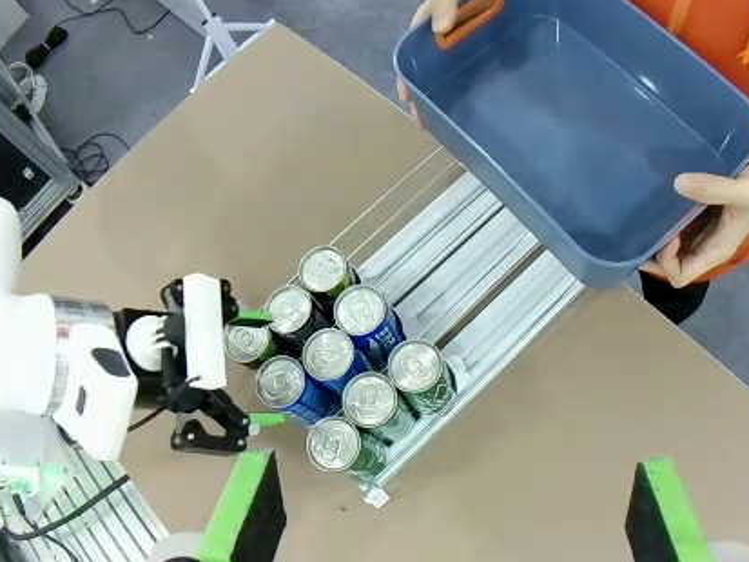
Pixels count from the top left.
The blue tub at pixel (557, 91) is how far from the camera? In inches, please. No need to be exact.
The camera is 24 in from the blue tub at pixel (557, 91).
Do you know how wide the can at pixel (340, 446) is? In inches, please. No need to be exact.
2 in wide.
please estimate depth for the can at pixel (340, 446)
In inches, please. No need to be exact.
Looks like 23 in.
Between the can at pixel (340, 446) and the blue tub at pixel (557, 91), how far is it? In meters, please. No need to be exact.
approx 0.40 m
